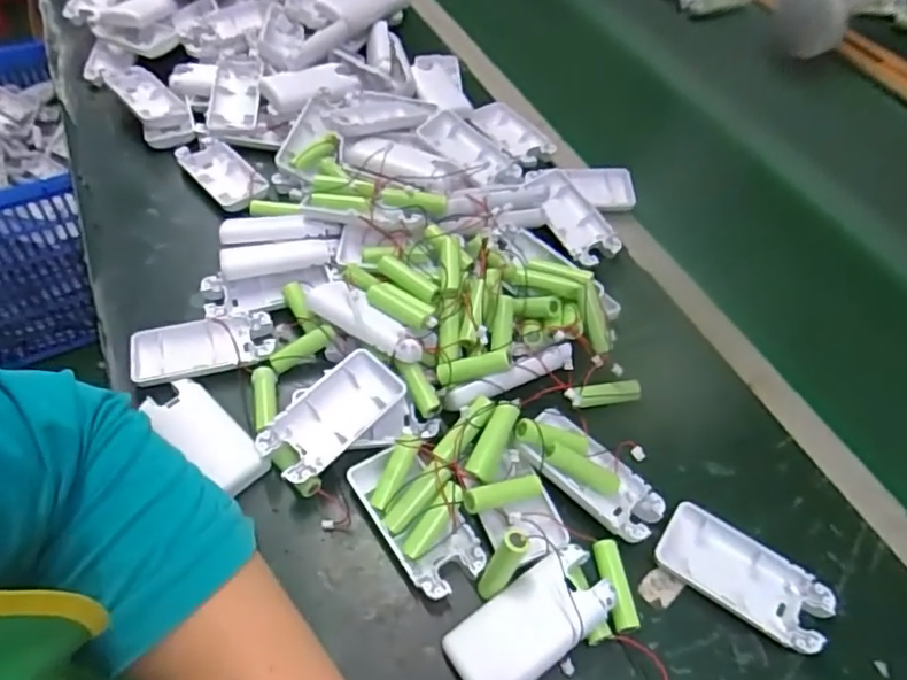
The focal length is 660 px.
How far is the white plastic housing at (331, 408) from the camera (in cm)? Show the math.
Edge pixels: (282, 476), (395, 373)
Physical span ≈ 9.8 cm
Apparent span = √((395 − 282)² + (476 − 373)²) = 153 px
Distance = focal length × physical span / apparent span = 660 × 9.8 / 153 = 42.3 cm
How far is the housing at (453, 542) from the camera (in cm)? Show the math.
Edge pixels: (365, 459), (451, 594)
Physical span ≈ 9.5 cm
Apparent span = √((451 − 365)² + (594 − 459)²) = 160 px
Distance = focal length × physical span / apparent span = 660 × 9.5 / 160 = 39.2 cm
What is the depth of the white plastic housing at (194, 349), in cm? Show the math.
Edge pixels: (130, 361), (274, 332)
Physical span ≈ 10.4 cm
Apparent span = √((274 − 130)² + (361 − 332)²) = 147 px
Distance = focal length × physical span / apparent span = 660 × 10.4 / 147 = 46.7 cm
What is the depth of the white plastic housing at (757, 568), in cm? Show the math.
Edge pixels: (659, 539), (826, 642)
Physical span ≈ 11.4 cm
Apparent span = √((826 − 659)² + (642 − 539)²) = 196 px
Distance = focal length × physical span / apparent span = 660 × 11.4 / 196 = 38.4 cm
